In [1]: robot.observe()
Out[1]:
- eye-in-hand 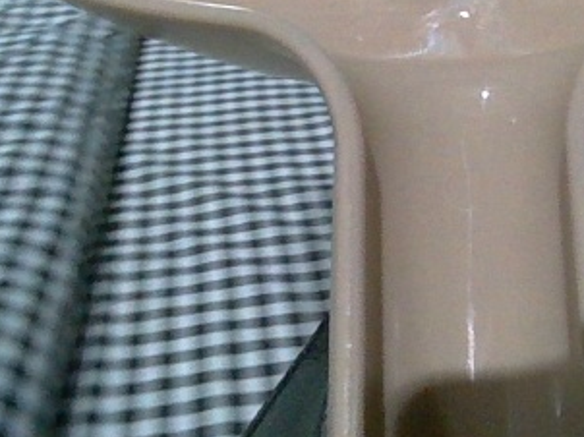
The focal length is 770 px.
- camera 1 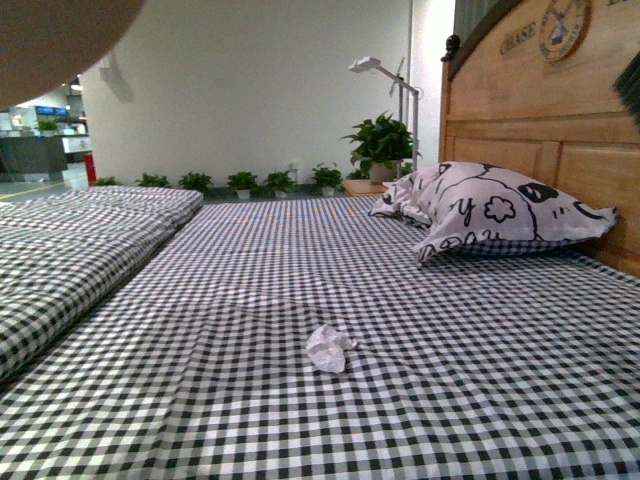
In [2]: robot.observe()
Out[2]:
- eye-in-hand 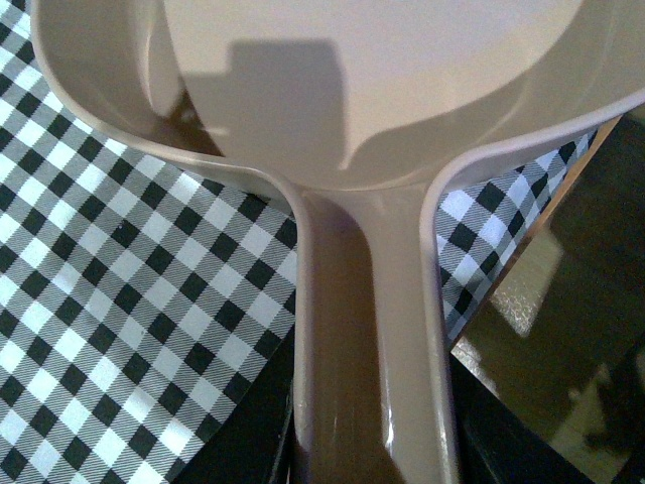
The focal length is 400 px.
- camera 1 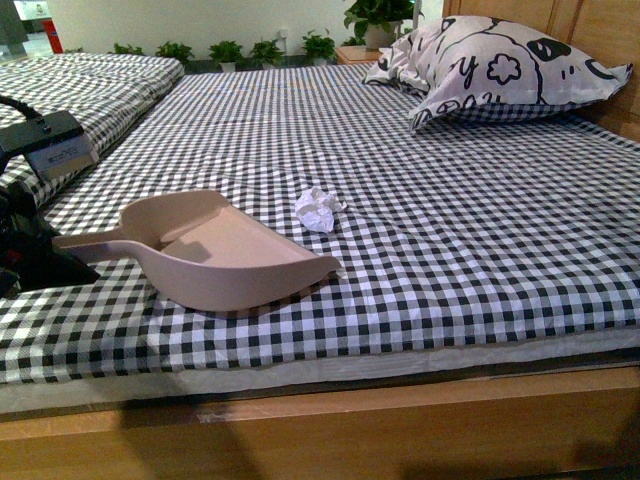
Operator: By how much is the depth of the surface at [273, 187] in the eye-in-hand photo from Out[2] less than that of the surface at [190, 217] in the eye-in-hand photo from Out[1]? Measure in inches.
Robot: 20.0 inches
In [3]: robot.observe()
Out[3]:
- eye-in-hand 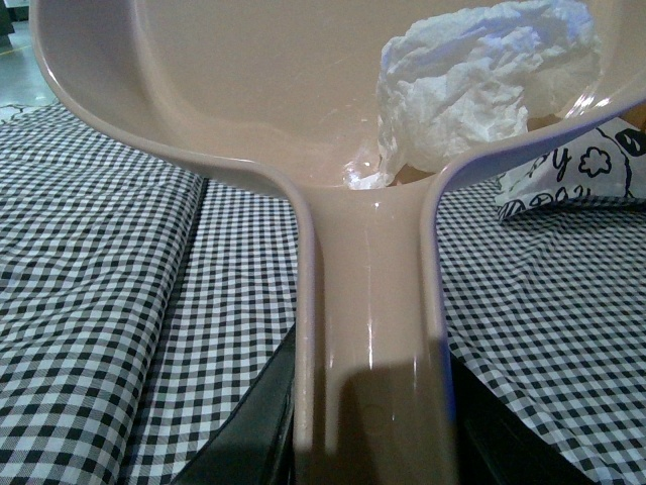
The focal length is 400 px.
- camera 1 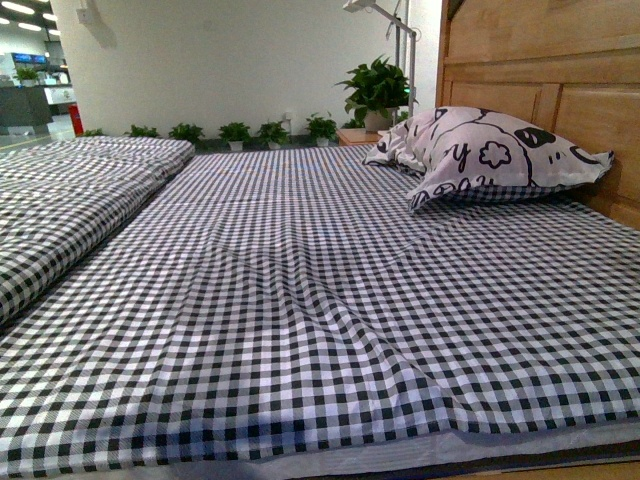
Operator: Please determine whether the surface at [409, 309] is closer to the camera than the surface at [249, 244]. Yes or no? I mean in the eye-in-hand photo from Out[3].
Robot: Yes
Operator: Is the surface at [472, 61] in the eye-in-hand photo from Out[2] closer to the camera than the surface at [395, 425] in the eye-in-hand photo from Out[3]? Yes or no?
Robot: No
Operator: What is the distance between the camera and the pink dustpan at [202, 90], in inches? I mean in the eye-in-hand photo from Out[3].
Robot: 6.8 inches
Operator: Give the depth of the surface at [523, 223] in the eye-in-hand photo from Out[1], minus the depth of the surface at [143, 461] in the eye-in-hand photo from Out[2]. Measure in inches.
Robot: -2.8 inches
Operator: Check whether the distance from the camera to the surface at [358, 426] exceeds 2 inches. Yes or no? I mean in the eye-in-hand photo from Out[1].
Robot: Yes
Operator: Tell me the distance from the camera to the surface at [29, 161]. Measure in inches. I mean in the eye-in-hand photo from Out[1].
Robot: 21.5 inches
